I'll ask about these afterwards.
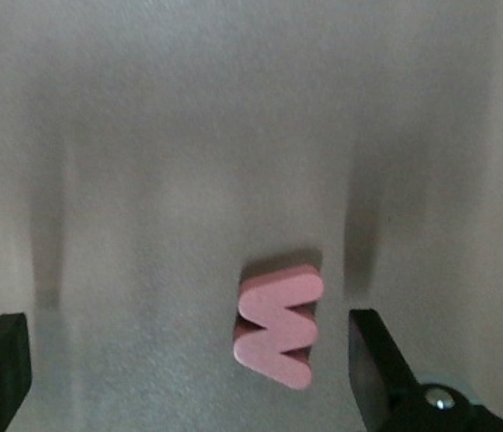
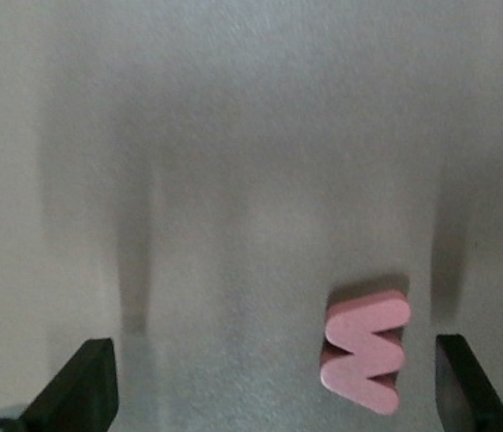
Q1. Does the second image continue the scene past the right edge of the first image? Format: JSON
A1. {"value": "no"}

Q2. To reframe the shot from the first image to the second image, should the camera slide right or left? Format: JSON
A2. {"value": "left"}

